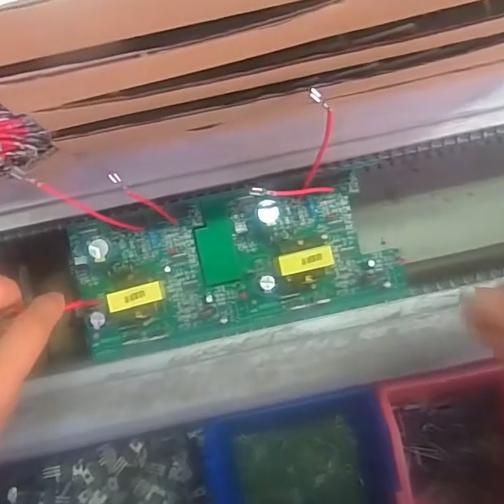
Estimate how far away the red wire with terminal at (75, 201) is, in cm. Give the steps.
Opposite edges: (9, 172), (137, 232)
Real size ≈ 8.8 cm
Size in pixels = √((137 - 9)² + (232 - 172)²) = 141 px
Focal length ≈ 470 px
Depth = focal length · real size / size in pixels = 470 · 8.8 / 141 = 29.3 cm
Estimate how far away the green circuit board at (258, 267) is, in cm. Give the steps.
Opposite edges: (80, 316), (392, 250)
Real size ≈ 21.2 cm
Size in pixels = √((392 - 80)² + (316 - 250)²) = 319 px
Depth = focal length · real size / size in pixels = 470 · 21.2 / 319 = 31.2 cm
